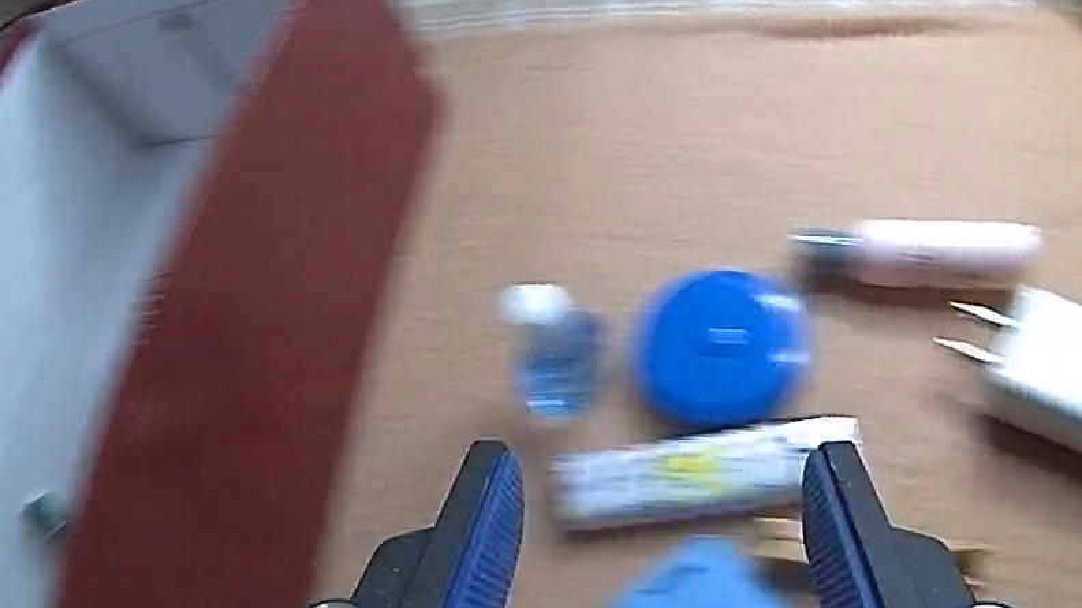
Query: I'm about to grab the blue round cap @ (720,355). How wide is it?
Result: ~2.0 inches
